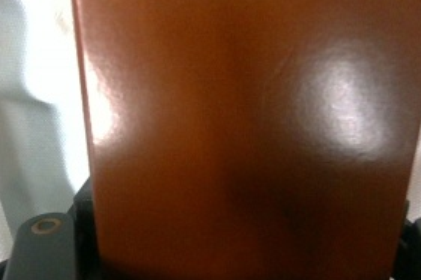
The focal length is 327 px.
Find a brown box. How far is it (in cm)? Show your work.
Pixel: (256, 145)
Endpoints: (89, 152), (414, 152)
Span in pixels = 414 - 89 = 325 px
True span ~ 5.8 cm
Depth = focal length * true span / span in pixels = 327 * 5.8 / 325 = 5.8 cm
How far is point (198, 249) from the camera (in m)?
0.06
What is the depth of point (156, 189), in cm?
6.1
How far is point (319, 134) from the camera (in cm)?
5.6
